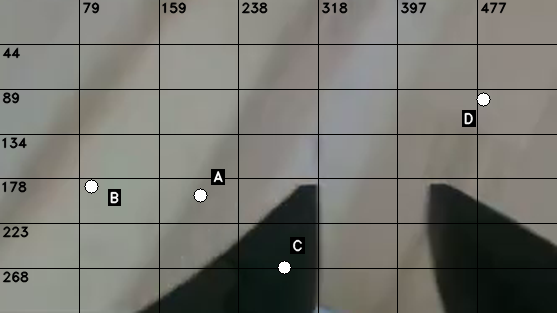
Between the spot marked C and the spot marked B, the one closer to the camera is the spot marked C.
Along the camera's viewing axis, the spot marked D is 183 mm out.
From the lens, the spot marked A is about 173 mm away.
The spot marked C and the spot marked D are 136 mm apart.
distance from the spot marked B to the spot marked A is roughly 33 mm
